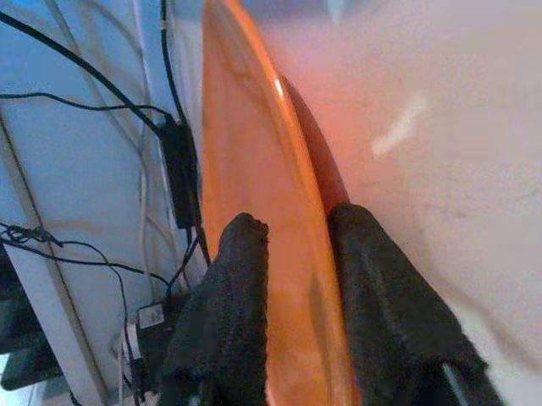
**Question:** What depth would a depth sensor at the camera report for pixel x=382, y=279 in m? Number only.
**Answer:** 0.070

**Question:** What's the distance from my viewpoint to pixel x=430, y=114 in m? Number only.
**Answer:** 0.075

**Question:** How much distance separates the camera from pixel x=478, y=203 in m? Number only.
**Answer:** 0.070

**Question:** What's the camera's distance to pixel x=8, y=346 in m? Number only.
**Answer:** 0.507

